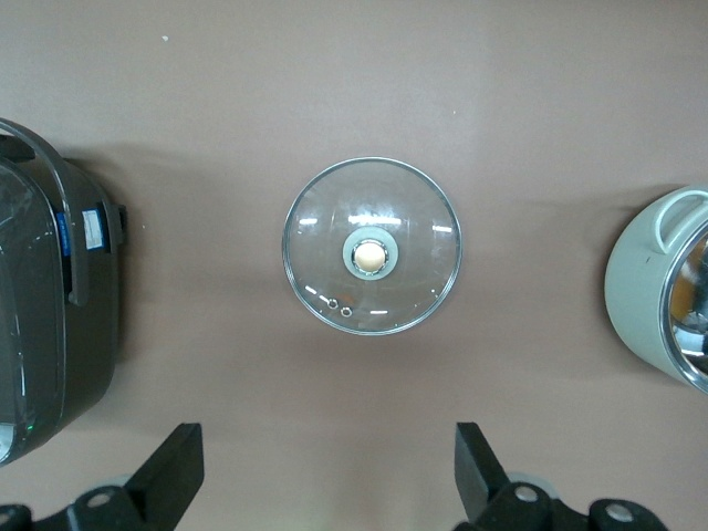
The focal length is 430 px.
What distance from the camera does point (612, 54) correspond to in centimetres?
52.0

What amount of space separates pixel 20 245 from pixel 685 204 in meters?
0.688

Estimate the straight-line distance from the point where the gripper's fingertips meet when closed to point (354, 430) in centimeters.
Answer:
49.4

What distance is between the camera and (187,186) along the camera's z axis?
1.877 feet

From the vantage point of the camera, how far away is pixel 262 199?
0.571 m

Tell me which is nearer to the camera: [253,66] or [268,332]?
[253,66]

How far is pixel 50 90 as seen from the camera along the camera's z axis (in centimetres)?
55.6

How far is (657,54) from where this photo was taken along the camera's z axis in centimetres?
51.8

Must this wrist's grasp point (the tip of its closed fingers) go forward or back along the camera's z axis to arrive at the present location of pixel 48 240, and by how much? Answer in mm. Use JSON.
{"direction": "forward", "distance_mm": 272}

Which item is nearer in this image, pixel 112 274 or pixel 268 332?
pixel 112 274

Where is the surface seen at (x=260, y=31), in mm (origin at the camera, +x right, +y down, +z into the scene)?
(-121, -299, 533)

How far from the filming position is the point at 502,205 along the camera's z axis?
0.559 meters

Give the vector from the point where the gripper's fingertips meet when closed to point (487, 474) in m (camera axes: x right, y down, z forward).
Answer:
(0.045, -0.007, -0.049)

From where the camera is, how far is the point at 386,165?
1.825 feet

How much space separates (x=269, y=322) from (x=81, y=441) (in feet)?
1.174

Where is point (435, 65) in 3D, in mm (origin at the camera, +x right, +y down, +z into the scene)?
(97, -255, 531)

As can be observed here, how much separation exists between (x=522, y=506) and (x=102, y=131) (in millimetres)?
643

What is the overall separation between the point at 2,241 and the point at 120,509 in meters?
0.431

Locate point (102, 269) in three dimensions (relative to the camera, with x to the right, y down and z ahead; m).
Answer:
(-0.306, -0.001, 0.511)

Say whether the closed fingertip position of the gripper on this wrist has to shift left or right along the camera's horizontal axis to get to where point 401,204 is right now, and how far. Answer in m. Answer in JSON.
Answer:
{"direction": "right", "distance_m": 0.068}

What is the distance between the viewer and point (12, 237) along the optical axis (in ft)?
1.367

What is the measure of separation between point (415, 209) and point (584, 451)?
0.430m

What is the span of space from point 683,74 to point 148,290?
74.7 cm

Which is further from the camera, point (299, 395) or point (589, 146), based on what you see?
point (299, 395)

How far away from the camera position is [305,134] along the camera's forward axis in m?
0.554
